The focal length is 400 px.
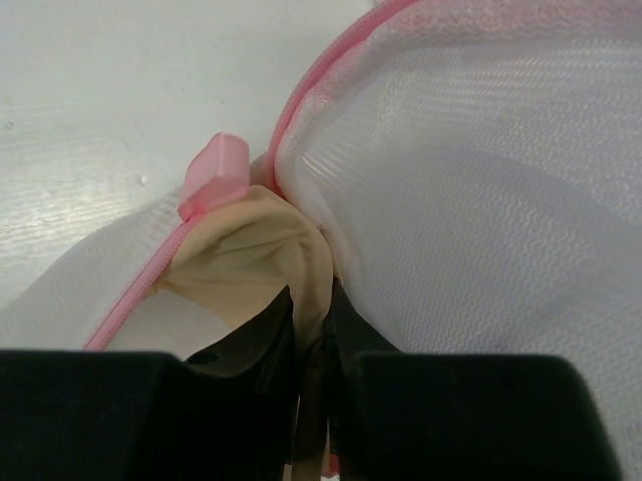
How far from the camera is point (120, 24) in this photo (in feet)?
0.739

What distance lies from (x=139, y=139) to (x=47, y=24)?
0.076 m

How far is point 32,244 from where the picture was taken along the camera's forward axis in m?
0.212

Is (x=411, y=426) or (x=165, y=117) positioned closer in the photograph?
(x=411, y=426)

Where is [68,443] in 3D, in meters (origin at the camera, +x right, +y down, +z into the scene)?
(-0.020, 0.016, 0.030)

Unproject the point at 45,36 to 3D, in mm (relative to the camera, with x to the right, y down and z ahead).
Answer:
(-156, -111, 215)

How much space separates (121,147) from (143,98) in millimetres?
32

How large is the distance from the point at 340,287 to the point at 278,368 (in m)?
0.052

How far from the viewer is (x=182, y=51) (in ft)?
0.770

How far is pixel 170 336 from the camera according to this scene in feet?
0.744

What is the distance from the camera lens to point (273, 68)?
0.250 metres

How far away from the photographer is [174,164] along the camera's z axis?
23.3 centimetres

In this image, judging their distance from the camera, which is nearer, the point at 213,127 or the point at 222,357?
the point at 222,357

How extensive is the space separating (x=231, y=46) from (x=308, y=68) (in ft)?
0.164

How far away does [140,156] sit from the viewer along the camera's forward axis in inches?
8.97

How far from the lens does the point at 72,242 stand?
0.218 metres

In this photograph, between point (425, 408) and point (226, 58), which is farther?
point (226, 58)

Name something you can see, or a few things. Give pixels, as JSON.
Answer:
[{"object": "bra", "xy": [251, 246]}]
